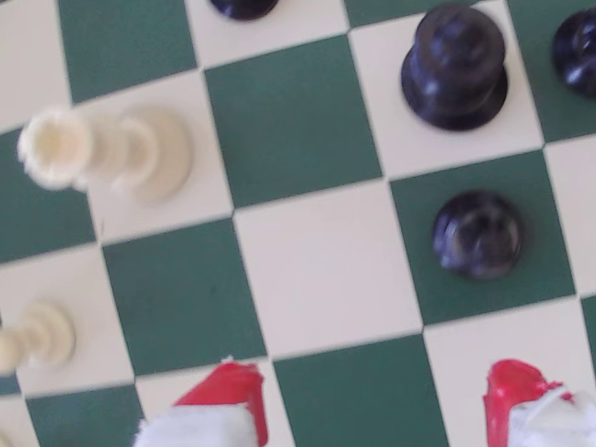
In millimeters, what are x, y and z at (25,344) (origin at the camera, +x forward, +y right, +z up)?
(180, -68, -29)

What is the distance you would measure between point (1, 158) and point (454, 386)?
13.2cm

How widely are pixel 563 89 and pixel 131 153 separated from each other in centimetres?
10.0

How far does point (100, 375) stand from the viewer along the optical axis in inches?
7.79

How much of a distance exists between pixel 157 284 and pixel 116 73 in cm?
5.4

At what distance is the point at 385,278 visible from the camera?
18.3cm

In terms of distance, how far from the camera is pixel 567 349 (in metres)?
0.177

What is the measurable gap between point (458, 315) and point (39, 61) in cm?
12.6

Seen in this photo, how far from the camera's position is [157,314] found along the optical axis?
0.637 feet

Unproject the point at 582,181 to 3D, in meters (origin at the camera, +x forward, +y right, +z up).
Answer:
(0.175, 0.065, 0.010)

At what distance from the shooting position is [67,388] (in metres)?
0.200

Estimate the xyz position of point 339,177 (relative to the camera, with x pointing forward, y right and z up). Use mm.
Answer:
(184, 10, 11)

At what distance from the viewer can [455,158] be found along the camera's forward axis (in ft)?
0.589

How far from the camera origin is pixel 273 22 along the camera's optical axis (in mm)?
185

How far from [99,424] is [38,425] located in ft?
0.067

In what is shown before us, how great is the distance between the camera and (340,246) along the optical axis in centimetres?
18.5

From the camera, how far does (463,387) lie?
0.182 m
